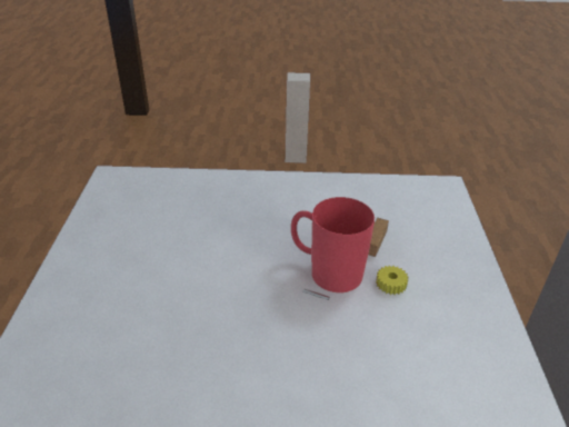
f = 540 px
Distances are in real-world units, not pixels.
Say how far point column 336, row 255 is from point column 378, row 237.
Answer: 13 centimeters
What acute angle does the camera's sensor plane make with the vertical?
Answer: 38 deg
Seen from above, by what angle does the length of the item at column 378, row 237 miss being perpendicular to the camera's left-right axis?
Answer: 23 deg
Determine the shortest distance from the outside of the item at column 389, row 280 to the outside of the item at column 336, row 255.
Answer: 2 centimeters
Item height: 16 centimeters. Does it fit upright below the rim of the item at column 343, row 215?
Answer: no
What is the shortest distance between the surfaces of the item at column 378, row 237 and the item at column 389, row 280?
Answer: 4 centimeters
